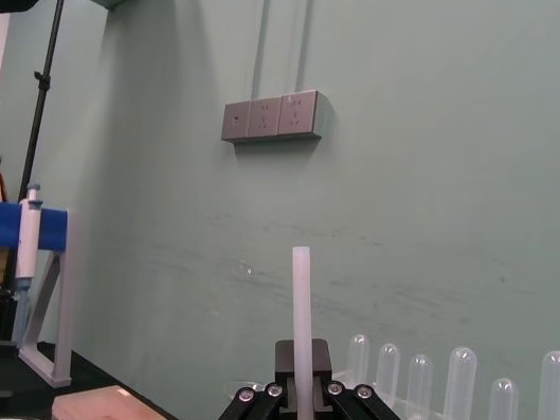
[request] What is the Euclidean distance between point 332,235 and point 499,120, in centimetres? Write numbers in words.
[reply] Thirty-four centimetres.
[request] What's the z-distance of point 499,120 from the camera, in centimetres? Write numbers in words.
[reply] Sixty-four centimetres.
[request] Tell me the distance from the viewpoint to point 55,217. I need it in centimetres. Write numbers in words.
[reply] Sixty-nine centimetres.
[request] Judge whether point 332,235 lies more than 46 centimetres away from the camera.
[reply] Yes.
